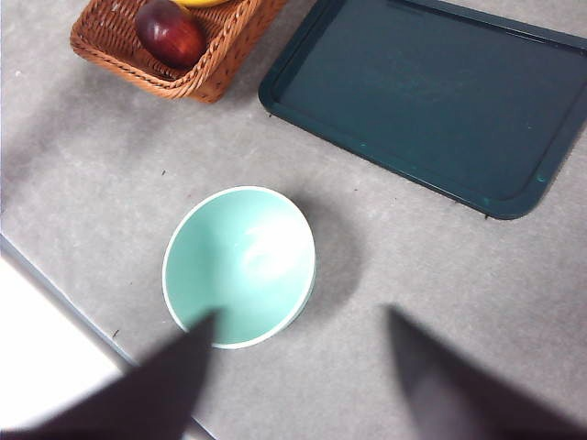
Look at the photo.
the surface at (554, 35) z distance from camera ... 33.7 cm
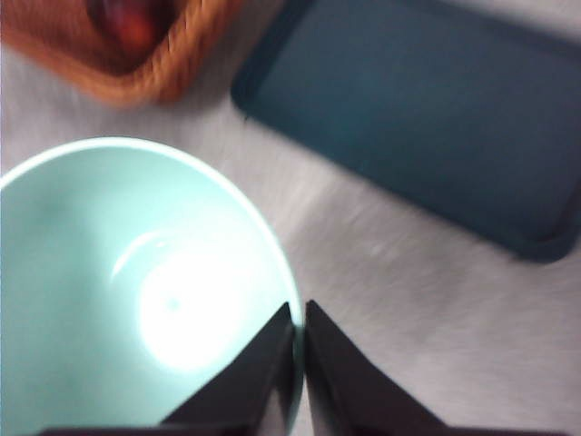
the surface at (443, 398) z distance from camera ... 24.6 cm
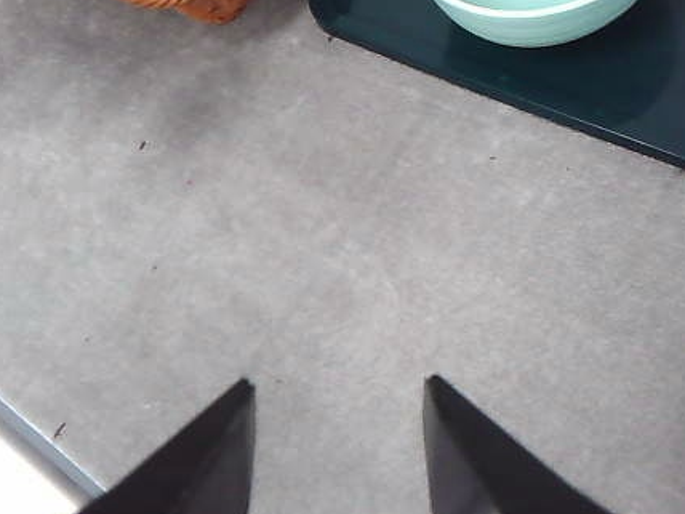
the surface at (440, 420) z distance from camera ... 10.5 cm
